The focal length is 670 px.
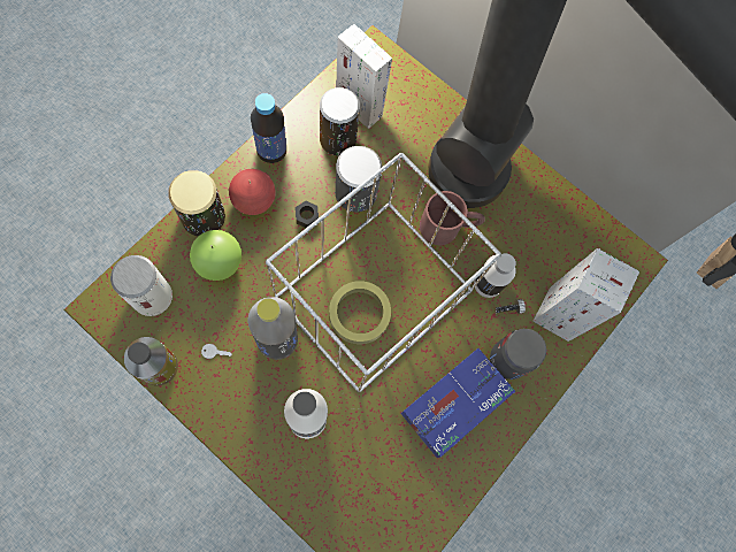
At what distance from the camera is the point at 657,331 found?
6.954ft

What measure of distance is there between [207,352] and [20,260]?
1.266m

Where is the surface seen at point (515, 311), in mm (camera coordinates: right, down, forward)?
(251, 59, 1138)

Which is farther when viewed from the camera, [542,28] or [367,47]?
[367,47]

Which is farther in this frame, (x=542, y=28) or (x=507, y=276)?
(x=507, y=276)

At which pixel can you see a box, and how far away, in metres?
(587, 296), 0.943 metres

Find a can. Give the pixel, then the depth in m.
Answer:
(142, 285), 0.982 m

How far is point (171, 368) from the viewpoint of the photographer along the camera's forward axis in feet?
3.391

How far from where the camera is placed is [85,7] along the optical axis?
2.316 m

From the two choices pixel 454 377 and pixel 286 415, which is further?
pixel 454 377

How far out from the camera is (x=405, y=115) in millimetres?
1231

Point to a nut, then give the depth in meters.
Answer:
(301, 209), 1.152 meters

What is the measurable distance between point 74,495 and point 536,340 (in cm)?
145.6

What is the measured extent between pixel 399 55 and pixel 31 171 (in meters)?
1.421

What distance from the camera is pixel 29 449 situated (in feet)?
6.203

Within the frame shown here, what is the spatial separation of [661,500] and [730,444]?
11.28 inches

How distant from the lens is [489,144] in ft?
3.347

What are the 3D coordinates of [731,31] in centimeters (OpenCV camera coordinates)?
(34.7, -23.3, 63.9)

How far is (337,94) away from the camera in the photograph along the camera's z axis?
1096 millimetres

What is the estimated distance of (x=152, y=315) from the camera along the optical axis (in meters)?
1.086
